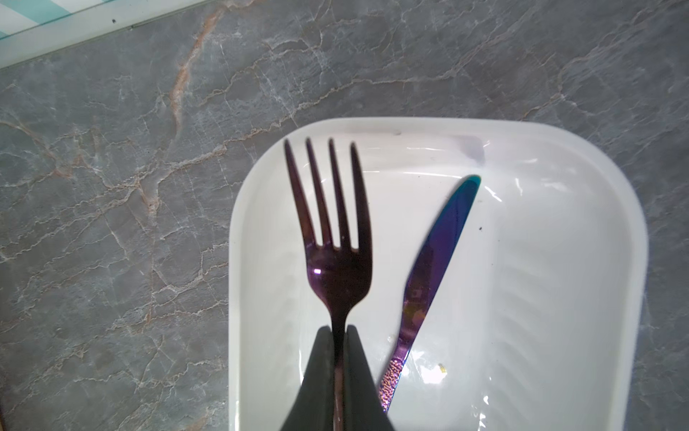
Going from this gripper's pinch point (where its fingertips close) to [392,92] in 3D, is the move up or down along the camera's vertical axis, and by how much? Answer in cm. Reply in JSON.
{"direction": "up", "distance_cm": 11.9}

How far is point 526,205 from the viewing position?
150 mm

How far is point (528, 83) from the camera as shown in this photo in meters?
0.15

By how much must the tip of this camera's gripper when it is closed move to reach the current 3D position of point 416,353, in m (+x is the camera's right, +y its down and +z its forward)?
(0.055, 0.045, 0.072)

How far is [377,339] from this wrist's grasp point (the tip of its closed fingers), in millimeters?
87

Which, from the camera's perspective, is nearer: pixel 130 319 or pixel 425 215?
pixel 425 215

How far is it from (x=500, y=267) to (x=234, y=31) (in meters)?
0.23

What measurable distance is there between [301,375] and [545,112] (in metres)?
0.23

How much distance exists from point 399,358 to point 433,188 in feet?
0.37

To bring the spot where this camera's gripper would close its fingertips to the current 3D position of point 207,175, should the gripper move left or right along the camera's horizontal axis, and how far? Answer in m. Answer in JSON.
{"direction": "left", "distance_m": 0.092}

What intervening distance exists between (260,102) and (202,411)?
0.22m

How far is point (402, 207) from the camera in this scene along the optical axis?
0.16 metres

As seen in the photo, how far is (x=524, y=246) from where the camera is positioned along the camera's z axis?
15.2 cm

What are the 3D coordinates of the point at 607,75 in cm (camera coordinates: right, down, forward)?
(16.2, -7.4, 14.5)

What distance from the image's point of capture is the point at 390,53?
15.3 centimetres

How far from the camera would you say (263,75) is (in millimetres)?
162

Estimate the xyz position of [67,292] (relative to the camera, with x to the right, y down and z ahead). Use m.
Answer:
(-0.214, 0.064, 0.190)

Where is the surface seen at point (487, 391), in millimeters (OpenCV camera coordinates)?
(101, 117, 162)

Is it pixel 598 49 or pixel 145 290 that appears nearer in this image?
pixel 598 49

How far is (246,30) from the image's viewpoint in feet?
0.53

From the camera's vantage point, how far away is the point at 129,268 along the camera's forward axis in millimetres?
183

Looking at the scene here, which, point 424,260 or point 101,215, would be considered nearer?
point 424,260

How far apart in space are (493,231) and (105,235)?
0.908 feet

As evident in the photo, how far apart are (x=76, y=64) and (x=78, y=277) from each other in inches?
5.88

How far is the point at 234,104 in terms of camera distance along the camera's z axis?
165mm
